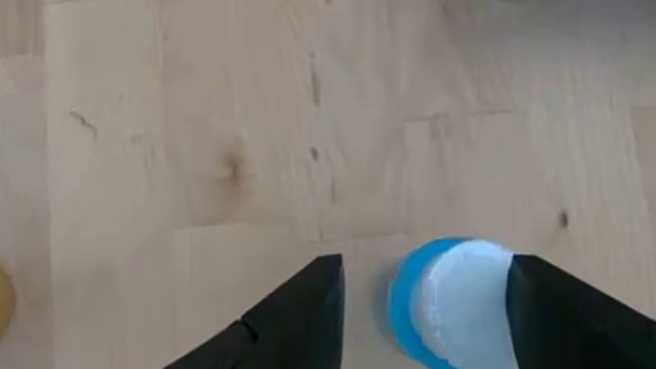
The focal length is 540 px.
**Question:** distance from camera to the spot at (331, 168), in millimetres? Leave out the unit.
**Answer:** 212

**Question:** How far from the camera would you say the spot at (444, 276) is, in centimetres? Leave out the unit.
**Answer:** 11.5

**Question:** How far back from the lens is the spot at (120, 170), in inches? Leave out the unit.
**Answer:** 8.5

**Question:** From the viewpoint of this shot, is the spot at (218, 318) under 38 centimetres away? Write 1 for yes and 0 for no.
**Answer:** 1

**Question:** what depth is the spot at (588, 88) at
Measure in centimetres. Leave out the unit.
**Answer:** 20.9

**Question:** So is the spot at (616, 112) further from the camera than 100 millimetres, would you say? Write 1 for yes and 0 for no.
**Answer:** 1

